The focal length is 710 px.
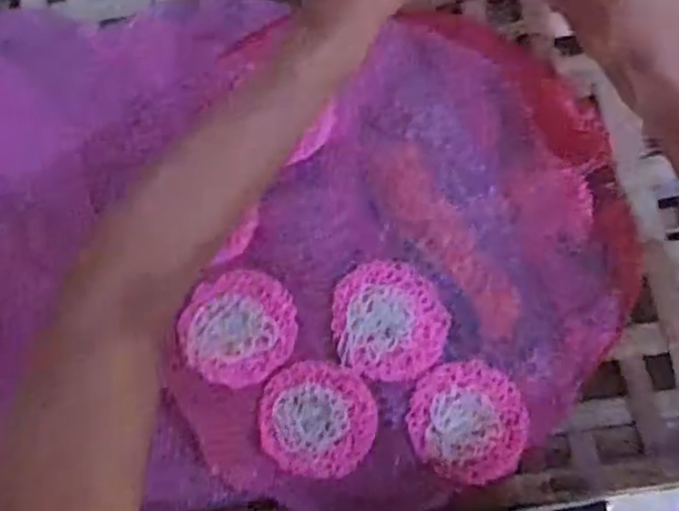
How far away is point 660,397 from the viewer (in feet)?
1.618

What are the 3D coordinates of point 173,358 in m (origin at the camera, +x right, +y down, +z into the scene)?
(-0.115, 0.071, 0.493)

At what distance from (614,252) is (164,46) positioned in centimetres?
36.3

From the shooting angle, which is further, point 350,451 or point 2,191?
point 2,191

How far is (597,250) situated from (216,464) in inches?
12.00

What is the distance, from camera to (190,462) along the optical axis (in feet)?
1.633

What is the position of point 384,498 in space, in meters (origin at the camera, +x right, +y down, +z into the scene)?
(0.030, 0.164, 0.482)

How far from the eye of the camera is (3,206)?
531 millimetres

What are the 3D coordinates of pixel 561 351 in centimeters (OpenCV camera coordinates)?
(15.2, 6.6, 48.6)

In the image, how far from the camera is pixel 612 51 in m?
0.421

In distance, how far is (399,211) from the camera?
1.666ft

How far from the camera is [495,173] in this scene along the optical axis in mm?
505

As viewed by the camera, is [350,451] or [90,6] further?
[90,6]

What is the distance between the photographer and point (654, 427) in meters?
0.490

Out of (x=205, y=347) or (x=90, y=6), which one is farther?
(x=90, y=6)

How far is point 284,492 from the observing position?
0.492 m

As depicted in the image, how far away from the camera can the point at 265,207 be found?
0.509 meters

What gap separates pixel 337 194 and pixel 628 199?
0.679 ft

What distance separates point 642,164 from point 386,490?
0.294 metres

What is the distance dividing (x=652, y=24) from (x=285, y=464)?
359 mm

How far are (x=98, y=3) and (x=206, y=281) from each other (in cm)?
23.9
